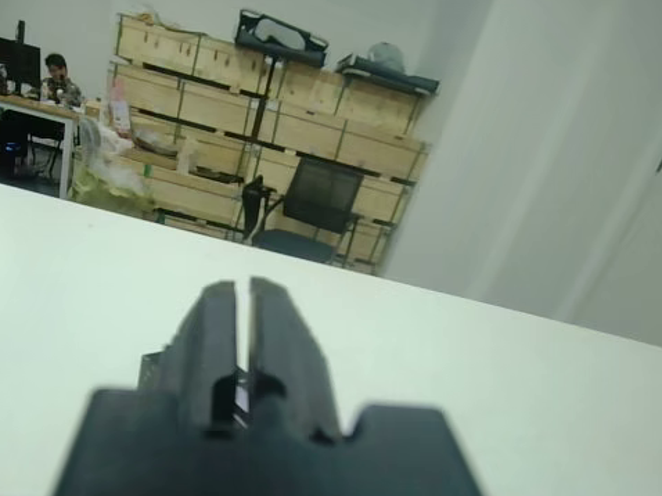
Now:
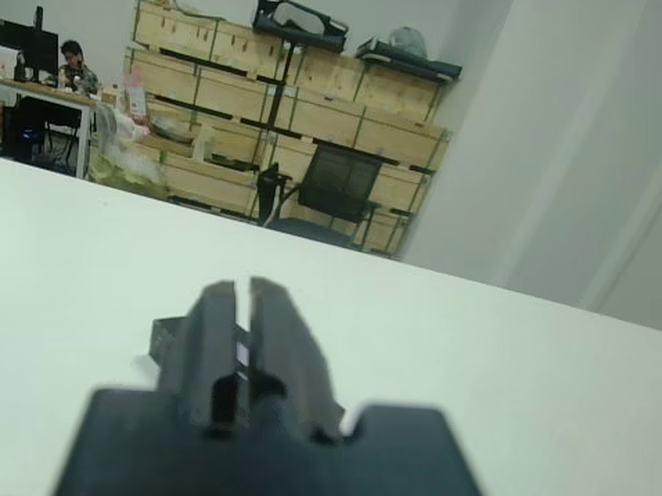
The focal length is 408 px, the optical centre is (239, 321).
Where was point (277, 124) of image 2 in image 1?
[261, 137]
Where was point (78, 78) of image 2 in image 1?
[61, 91]
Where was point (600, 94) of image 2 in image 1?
[572, 107]
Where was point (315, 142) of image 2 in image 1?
[298, 154]
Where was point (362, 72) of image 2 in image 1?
[342, 87]
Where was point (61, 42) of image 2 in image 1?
[44, 55]
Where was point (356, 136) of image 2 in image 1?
[338, 149]
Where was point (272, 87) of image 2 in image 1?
[255, 101]
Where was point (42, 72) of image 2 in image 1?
[24, 85]
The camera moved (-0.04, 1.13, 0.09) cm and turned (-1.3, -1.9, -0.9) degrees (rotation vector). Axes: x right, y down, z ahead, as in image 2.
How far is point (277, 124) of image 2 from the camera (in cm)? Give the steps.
In image 1: (261, 137)
Lens distortion: small
Corrected for the turn = (261, 137) rotated by (1.3, 1.9, 0.9) degrees = (278, 126)
Shift in y = 126 - 124 = 2 px, too small to triangulate
Depth by eye: about 273.5 cm
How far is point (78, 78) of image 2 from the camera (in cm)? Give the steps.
In image 1: (61, 91)
Lens distortion: small
Corrected for the turn = (61, 91) rotated by (1.3, 1.9, 0.9) degrees = (78, 79)
Shift in y = 79 - 78 = 1 px, too small to triangulate
Depth by eye: about 351.3 cm
